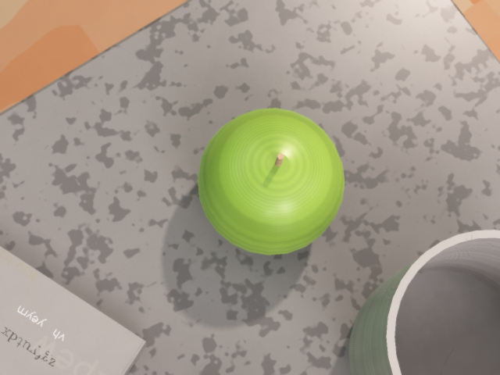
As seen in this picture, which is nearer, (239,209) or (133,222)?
(239,209)

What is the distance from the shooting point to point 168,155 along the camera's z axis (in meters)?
0.442

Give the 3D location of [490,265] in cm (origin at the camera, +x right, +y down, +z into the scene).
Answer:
(10.0, 3.2, 40.7)

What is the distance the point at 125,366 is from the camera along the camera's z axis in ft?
1.321

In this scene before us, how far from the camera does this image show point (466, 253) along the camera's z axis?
1.294ft

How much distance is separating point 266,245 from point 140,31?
0.126 m

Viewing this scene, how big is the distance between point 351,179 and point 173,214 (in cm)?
8.2

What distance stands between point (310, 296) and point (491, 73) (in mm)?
138

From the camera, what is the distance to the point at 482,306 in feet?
1.417

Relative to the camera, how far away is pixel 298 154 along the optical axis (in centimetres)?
38.8

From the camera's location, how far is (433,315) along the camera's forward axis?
0.429m

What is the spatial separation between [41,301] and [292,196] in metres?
0.114

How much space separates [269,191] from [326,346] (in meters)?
0.083

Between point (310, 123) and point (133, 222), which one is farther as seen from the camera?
point (133, 222)

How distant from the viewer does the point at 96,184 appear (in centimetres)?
43.6

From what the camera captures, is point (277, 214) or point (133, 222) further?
point (133, 222)

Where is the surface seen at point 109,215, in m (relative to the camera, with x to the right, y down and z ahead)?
(-0.062, 0.012, 0.433)

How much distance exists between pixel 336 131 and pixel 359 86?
25mm

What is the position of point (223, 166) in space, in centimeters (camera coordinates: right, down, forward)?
(-1.0, -0.8, 39.0)

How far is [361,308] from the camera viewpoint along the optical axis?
0.428 m

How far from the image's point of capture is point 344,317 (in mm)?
430
